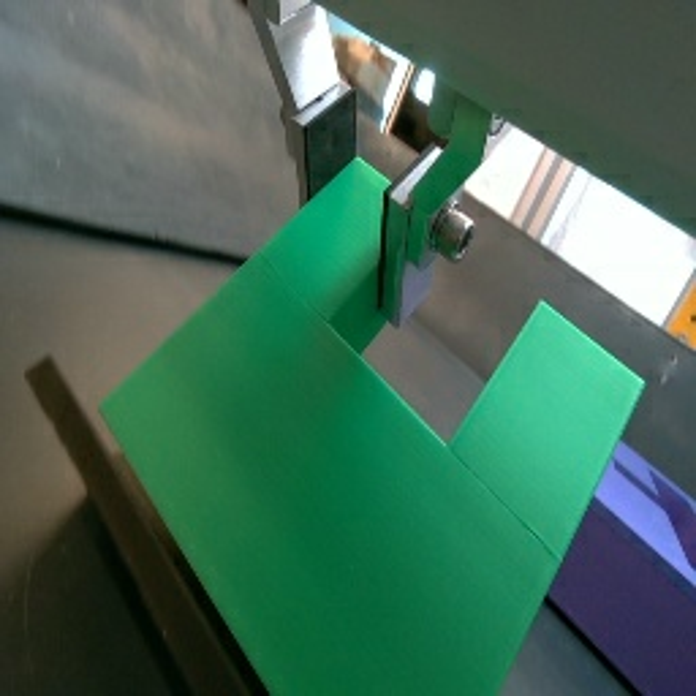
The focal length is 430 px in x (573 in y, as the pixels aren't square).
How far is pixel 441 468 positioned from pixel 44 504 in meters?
0.115

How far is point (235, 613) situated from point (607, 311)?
52.0 cm

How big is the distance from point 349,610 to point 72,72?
29.3cm

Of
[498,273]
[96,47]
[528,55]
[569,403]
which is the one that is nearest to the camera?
[528,55]

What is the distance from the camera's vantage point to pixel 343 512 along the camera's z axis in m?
0.095

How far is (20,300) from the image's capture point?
7.27 inches

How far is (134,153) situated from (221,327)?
223 millimetres

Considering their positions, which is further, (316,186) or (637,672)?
(637,672)

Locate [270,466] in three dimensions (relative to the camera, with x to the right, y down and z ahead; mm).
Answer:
(-16, 21, 100)

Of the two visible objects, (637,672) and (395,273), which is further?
(637,672)

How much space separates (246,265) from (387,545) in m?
0.072

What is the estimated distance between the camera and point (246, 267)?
12.6 cm

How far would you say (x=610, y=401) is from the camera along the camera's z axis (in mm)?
106

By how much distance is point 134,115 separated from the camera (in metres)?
0.292

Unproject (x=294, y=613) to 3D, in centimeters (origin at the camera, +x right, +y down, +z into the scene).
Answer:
(-0.9, 4.1, 8.7)

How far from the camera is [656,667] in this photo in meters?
0.208

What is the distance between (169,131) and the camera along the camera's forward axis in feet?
1.038

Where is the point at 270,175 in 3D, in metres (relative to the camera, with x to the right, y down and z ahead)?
(-0.069, -0.127, 0.417)

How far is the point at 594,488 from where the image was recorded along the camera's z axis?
9.8 centimetres

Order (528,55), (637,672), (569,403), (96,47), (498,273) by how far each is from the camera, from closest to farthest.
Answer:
(528,55) → (569,403) → (637,672) → (96,47) → (498,273)

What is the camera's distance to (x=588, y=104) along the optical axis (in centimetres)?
6.0

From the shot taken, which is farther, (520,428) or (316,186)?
(316,186)

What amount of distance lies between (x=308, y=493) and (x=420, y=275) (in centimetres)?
6.7
